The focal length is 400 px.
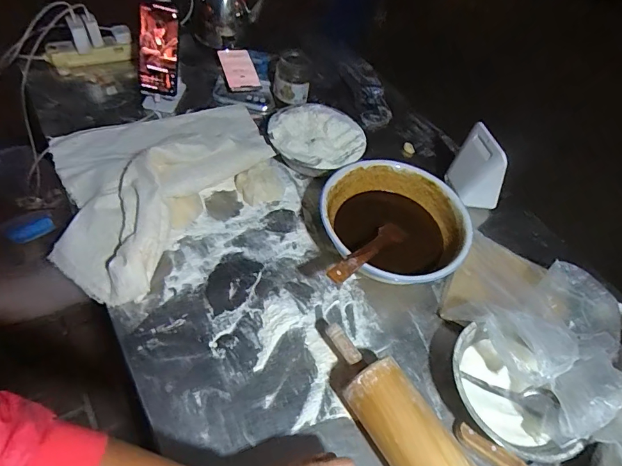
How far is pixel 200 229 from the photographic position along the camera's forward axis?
2.250 ft

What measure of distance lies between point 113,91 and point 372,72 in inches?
22.50

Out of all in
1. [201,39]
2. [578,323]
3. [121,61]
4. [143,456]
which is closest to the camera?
[143,456]

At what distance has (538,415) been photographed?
53.0cm

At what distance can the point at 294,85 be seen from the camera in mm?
828

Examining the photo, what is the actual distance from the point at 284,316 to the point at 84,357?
44.69 inches

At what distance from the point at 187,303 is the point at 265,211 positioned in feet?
0.718

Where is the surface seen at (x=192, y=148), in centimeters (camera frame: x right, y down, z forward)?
(-19.6, -14.0, 67.8)

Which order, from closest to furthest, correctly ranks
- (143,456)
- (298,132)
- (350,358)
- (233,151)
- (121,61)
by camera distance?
(143,456) → (350,358) → (233,151) → (298,132) → (121,61)

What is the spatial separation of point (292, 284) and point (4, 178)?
899mm

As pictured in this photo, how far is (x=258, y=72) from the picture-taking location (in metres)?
0.948

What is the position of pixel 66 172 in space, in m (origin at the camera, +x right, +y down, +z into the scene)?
(-0.420, -0.104, 0.711)

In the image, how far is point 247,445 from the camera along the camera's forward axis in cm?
49.1

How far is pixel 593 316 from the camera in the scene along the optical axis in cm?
59.7

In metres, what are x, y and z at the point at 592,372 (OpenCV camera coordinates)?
(0.342, 0.170, 0.471)

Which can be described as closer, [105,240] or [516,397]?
[516,397]

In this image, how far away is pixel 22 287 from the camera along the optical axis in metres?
1.007

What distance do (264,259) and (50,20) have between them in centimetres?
64.8

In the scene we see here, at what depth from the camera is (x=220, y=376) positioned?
54.2 centimetres

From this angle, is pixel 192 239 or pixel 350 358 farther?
pixel 192 239

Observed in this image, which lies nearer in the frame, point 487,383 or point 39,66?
point 487,383

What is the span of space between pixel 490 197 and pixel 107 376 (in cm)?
138.7

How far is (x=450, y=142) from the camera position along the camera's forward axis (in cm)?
92.4
